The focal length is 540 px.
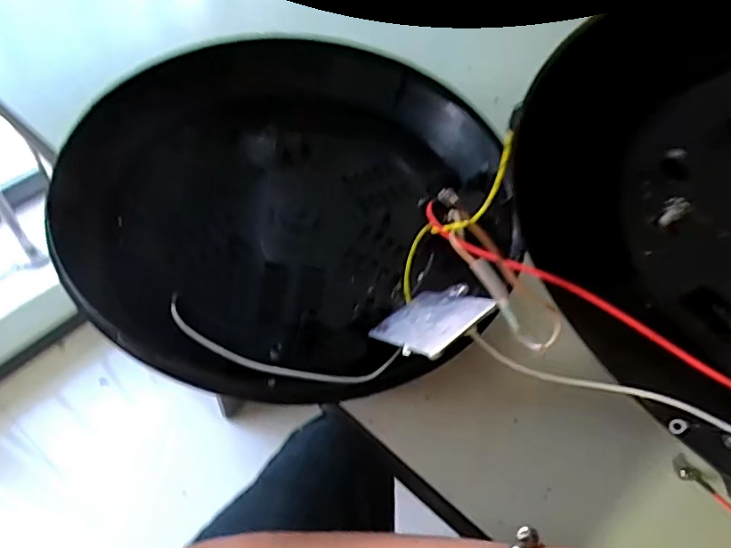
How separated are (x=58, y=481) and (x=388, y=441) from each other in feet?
4.664

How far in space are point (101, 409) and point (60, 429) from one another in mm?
108

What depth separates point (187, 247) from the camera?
12.06 inches

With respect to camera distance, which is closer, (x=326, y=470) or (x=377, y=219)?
(x=377, y=219)

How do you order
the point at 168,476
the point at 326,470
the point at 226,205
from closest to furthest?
the point at 226,205, the point at 326,470, the point at 168,476

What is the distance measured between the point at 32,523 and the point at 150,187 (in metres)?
1.433

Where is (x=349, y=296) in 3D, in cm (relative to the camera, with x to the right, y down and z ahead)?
(-0.9, 1.3, 30.4)

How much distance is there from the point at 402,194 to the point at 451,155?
0.048 metres

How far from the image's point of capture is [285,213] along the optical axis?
33.4 centimetres

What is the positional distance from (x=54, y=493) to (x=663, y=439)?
1.520m

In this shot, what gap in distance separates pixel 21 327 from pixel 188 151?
3.131 ft

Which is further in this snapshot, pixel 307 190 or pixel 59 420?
pixel 59 420

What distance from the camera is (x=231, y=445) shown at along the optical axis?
5.732ft

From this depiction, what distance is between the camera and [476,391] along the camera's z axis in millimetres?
284

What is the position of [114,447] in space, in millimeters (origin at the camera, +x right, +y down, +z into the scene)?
(-685, 472, 1472)

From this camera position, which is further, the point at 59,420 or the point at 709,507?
the point at 59,420

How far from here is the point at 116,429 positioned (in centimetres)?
145.8

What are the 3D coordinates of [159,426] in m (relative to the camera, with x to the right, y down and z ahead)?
(-0.601, 0.446, 1.576)

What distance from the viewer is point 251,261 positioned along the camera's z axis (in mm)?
312

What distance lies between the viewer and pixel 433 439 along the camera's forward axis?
0.894 feet

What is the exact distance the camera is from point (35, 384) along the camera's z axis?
117.2cm

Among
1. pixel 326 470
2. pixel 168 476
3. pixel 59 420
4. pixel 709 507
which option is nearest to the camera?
pixel 709 507

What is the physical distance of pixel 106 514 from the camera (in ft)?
4.976
